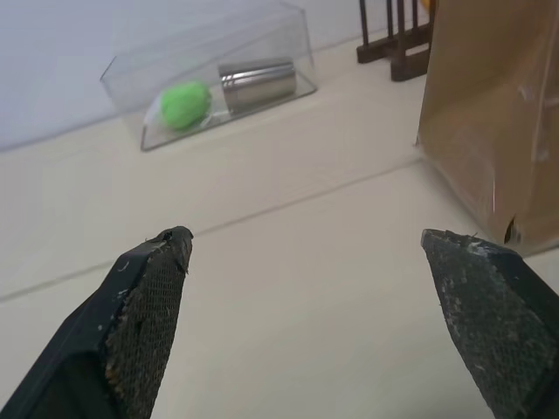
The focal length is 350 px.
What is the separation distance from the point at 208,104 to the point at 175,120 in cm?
4.8

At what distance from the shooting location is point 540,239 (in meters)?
0.178

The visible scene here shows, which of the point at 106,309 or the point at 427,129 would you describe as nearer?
the point at 106,309

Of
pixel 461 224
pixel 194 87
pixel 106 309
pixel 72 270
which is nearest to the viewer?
pixel 106 309

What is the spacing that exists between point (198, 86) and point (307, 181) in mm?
226

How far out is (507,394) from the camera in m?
0.065

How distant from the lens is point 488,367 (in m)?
0.070

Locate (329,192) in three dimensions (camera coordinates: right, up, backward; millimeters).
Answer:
(39, 16, -271)

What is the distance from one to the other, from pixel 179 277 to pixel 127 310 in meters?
0.029

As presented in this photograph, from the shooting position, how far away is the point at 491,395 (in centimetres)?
7.0

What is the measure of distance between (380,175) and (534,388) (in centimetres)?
22.1

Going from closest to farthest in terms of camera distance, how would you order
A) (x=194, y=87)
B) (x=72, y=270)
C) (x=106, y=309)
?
(x=106, y=309)
(x=72, y=270)
(x=194, y=87)

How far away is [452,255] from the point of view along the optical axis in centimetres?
8.4

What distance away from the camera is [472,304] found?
76 millimetres

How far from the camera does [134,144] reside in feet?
1.536

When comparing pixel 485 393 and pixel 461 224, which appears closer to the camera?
pixel 485 393

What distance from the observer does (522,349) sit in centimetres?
6.1

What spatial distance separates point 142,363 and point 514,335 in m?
0.071

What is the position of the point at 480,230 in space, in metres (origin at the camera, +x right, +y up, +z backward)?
(0.121, -0.011, -0.205)

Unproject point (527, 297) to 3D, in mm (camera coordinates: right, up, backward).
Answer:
(45, -15, -62)

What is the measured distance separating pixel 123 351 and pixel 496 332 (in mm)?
72

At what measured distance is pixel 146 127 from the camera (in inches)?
17.32

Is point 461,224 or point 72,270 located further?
point 72,270
